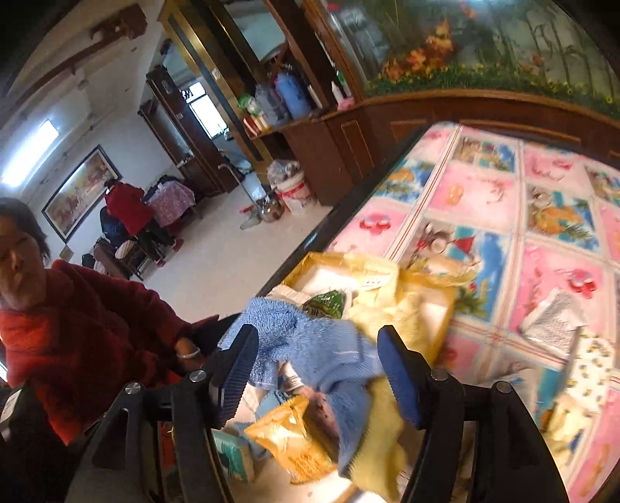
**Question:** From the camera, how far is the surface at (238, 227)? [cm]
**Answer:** It's roughly 236.1 cm from the lens.

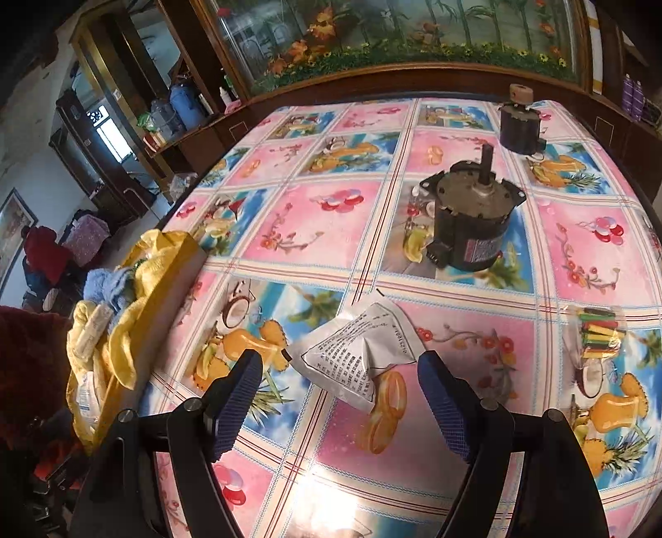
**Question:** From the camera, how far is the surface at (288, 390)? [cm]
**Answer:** It's roughly 16.3 cm from the lens.

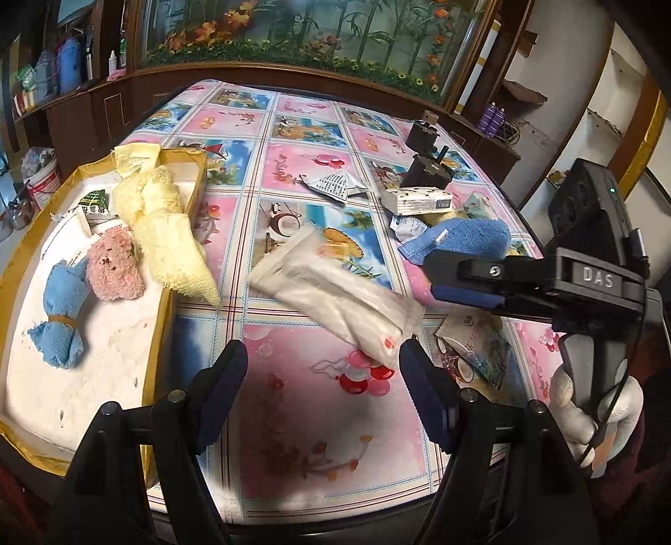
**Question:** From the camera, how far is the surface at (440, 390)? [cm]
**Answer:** It's roughly 7.4 cm from the lens.

